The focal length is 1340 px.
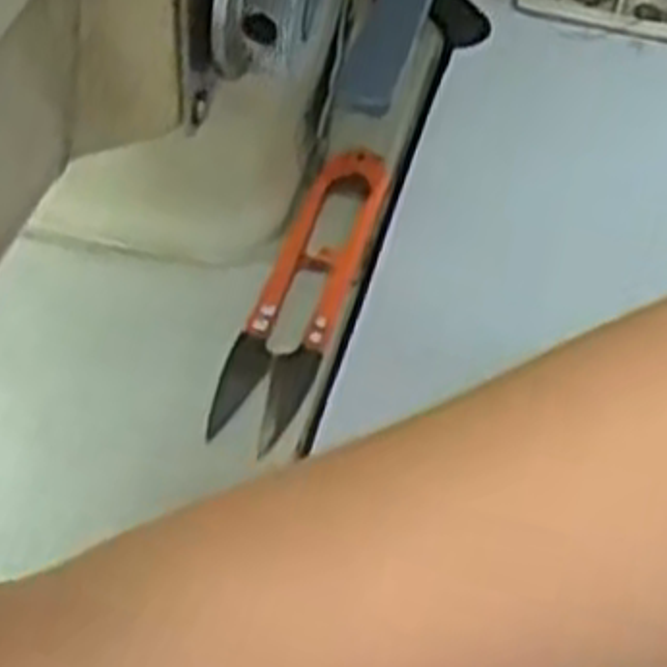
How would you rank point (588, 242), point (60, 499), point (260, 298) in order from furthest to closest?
point (588, 242)
point (260, 298)
point (60, 499)

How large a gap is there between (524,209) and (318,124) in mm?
80

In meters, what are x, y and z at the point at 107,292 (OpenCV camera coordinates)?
(-0.069, -0.012, 0.408)

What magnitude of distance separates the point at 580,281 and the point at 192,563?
0.766 feet

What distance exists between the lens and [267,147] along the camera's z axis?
41.9 cm

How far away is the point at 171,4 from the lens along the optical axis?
26.5 centimetres

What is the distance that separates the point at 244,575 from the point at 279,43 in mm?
110

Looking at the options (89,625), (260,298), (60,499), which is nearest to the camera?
(89,625)

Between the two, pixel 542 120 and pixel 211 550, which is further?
pixel 542 120

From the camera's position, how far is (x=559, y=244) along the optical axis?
0.46 m

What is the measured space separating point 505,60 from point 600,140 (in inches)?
1.76

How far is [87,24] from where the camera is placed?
0.836 feet

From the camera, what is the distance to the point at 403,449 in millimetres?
274

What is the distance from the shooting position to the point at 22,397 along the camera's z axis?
38.3 centimetres

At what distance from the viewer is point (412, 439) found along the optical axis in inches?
10.86

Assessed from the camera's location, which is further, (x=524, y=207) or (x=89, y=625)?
(x=524, y=207)

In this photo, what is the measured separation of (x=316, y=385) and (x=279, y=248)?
55 millimetres

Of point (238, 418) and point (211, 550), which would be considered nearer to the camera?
point (211, 550)

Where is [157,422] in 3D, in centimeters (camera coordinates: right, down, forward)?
(-5.0, 2.5, 38.0)

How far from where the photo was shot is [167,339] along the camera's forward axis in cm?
39.5

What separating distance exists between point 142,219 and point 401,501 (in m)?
0.19

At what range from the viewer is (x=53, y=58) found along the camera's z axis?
9.90 inches

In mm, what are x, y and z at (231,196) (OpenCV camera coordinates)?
(-32, -43, 416)
